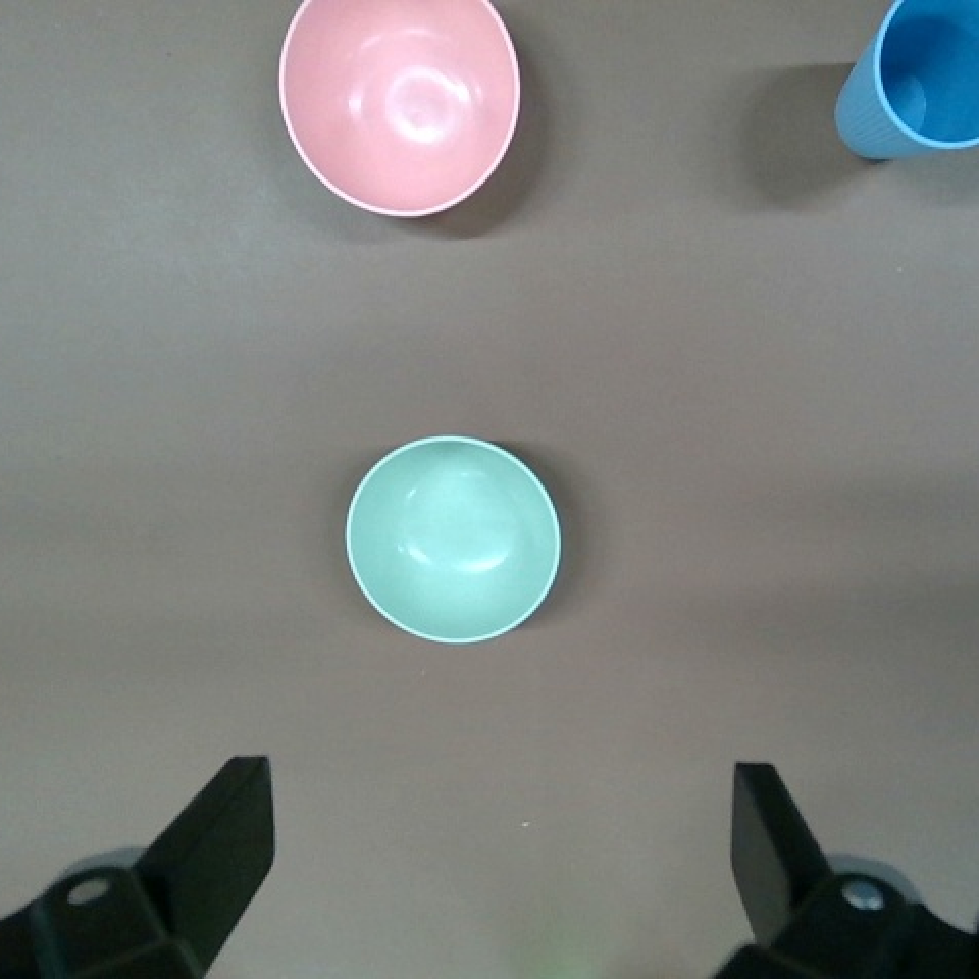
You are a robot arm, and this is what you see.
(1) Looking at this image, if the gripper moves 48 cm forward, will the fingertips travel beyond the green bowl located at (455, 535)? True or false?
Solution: true
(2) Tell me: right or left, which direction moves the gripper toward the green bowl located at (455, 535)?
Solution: left
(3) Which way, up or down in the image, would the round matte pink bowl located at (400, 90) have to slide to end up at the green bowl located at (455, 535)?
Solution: down
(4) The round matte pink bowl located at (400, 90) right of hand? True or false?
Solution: false
